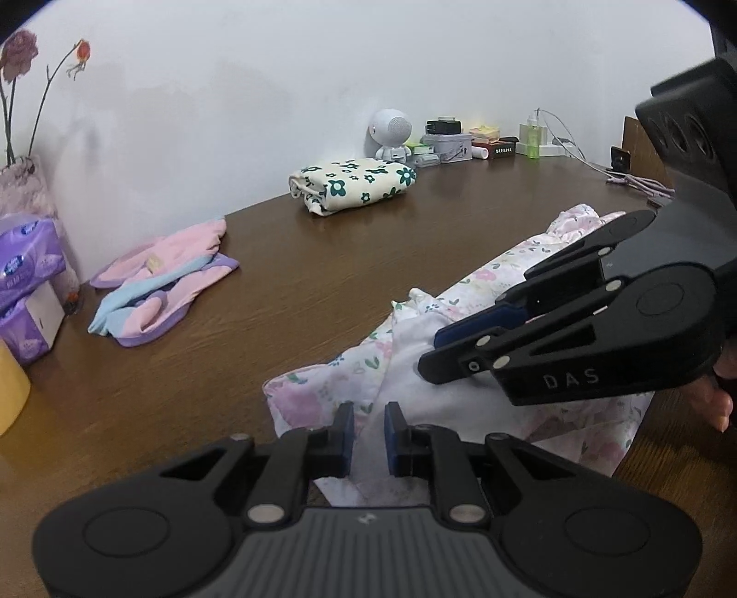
For this image, determine the depth of pixel (186,393). Tell me briefly. Pixel (186,393) appears at a camera distance of 205mm.
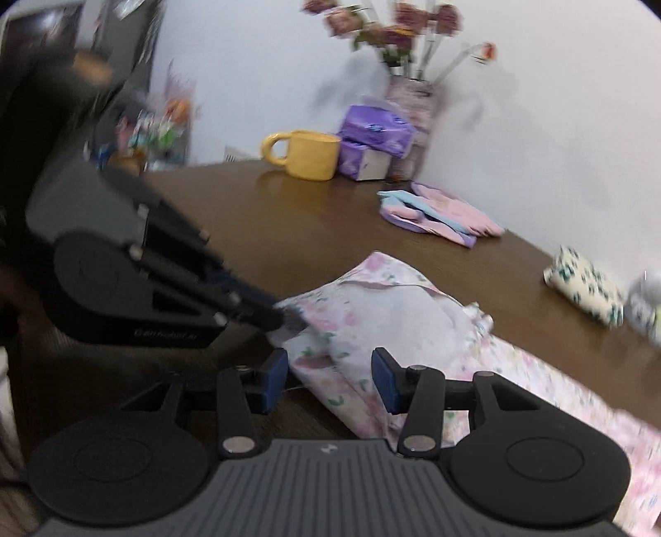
For this image, determine the depth of pixel (242,155). Tell me briefly. Pixel (242,155) appears at a camera distance of 1216mm.
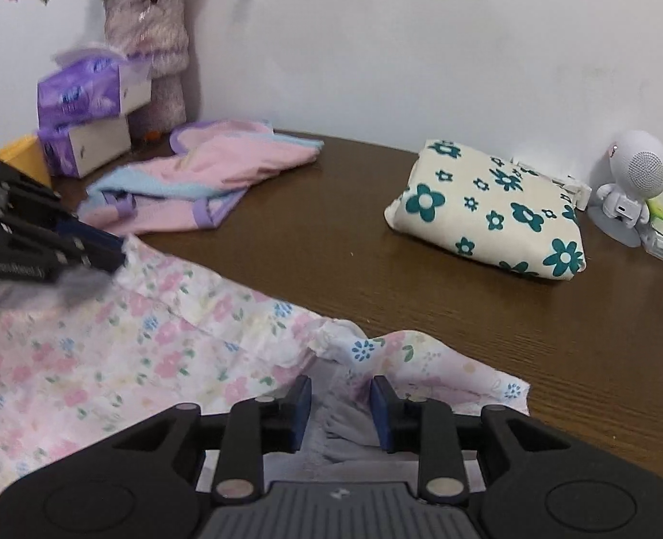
For this image, determine the depth of pixel (603,76). Tell me briefly. Pixel (603,76) appears at a camera distance of 287mm.
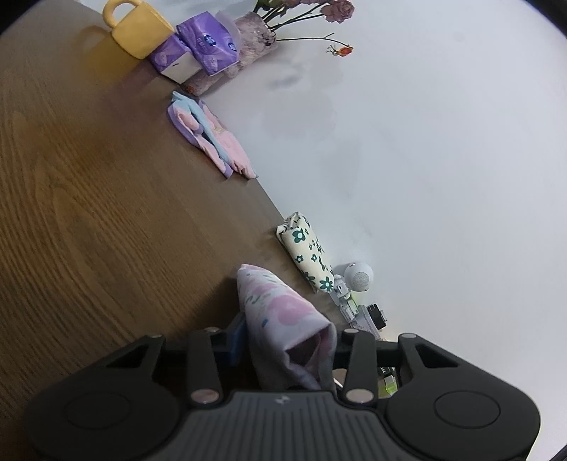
For this image, determine the depth of pixel (83,227). Tell me briefly. Pixel (83,227) appears at a camera distance of 111mm.
